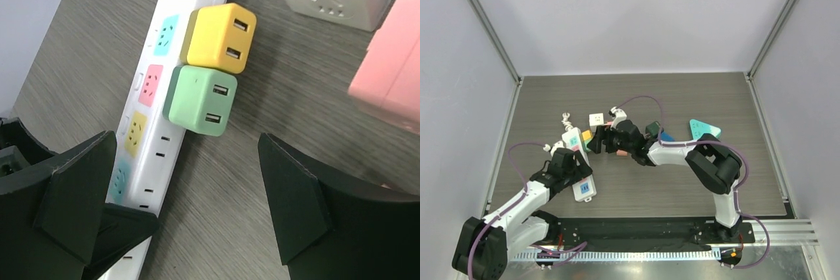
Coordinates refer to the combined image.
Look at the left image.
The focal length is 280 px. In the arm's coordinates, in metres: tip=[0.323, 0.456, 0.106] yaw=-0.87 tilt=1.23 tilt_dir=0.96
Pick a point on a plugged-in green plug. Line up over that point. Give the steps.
Plugged-in green plug: pixel (201, 108)
Where the gripper would land: (253, 155)
Error right in the image ≈ -0.002 m
Error up in the image ≈ 0.023 m
Image right, in the arm's axes = (cos(yaw), sin(yaw)) = (cos(-0.87), sin(-0.87)) = (0.645, -0.764)
Image up, in the arm's axes = (-sin(yaw), cos(yaw)) = (0.764, 0.645)
Move = error right * image right + error up * image up = -0.002 * (0.645, -0.764) + 0.023 * (0.764, 0.645) = (0.016, 0.016) m
Goal = tip + move = (0.323, 0.456) + (0.016, 0.016) = (0.339, 0.472) m
Length of the move = sqrt(0.016^2 + 0.016^2) = 0.023 m
Lined up to begin with (within 0.02 m)? 0.023 >= 0.02, so no
